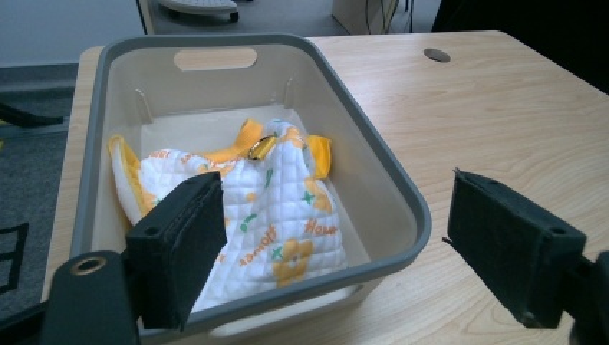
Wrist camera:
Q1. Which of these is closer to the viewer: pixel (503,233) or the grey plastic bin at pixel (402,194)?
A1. Should be pixel (503,233).

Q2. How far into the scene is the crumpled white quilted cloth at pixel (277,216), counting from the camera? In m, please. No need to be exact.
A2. I'd say 0.19m.

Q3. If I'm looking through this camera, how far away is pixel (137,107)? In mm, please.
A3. About 312mm from the camera.

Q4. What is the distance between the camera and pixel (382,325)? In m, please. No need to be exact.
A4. It's about 0.23m away.

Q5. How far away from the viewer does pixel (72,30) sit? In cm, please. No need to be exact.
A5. About 118cm from the camera.

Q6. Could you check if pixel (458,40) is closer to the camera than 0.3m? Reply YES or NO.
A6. NO

